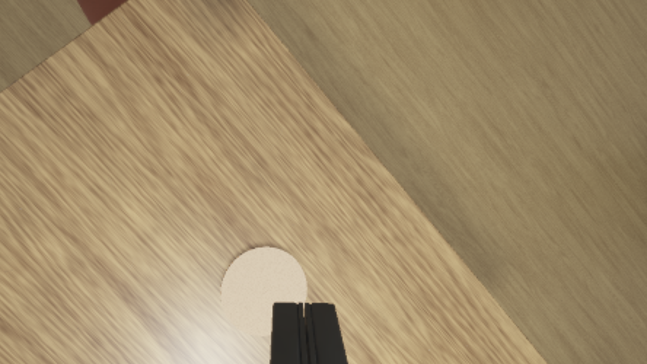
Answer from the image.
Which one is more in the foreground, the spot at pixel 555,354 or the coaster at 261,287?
The coaster at 261,287.
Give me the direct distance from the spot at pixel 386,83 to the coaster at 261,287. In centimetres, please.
roughly 120.2 cm
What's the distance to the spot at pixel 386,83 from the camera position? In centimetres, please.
143.6 cm or so.
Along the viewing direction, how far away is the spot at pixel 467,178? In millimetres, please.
1543 mm or so.
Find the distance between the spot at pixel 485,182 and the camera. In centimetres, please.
Looks like 157.1 cm.
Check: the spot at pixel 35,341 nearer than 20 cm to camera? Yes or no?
no
